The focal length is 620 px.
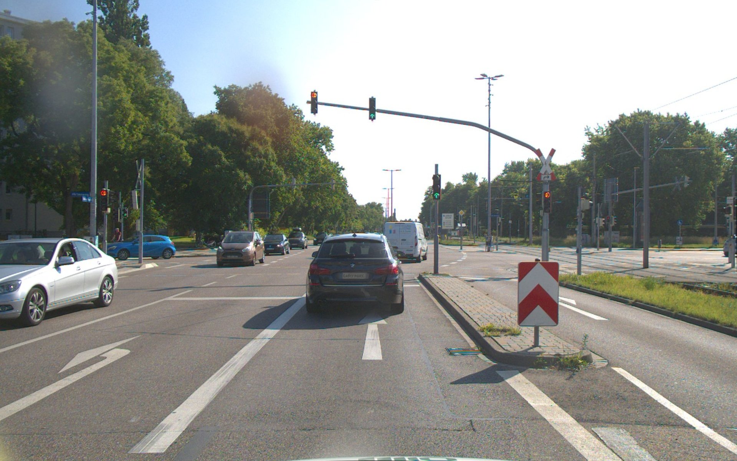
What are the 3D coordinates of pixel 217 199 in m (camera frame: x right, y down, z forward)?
(-14.05, -2.29, 55.52)

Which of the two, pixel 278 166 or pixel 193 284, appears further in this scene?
pixel 278 166

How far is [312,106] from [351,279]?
48.3 ft

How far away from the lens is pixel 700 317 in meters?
11.3

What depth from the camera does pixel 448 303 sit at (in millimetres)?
12759

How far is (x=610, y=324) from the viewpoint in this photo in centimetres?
1041

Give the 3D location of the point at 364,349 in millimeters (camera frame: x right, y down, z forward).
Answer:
(-127, 1500, 7943)

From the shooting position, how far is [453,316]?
441 inches

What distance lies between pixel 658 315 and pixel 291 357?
310 inches

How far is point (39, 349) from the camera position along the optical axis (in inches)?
326

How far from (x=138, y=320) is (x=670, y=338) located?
875cm

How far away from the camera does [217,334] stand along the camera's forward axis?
9.28 metres

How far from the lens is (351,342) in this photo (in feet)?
27.9

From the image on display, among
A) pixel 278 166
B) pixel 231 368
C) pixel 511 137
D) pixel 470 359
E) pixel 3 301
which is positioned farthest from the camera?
pixel 278 166

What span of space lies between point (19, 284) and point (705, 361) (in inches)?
415

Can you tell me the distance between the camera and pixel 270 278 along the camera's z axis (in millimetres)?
20764

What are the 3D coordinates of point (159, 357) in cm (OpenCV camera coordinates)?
(-266, 154, 768)

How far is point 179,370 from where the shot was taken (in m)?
6.90

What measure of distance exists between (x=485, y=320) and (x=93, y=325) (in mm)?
6508

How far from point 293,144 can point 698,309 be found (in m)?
57.1

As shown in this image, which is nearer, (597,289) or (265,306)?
(265,306)

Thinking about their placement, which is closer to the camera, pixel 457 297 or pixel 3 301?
pixel 3 301

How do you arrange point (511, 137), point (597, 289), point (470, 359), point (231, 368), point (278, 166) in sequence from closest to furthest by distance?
point (231, 368), point (470, 359), point (597, 289), point (511, 137), point (278, 166)
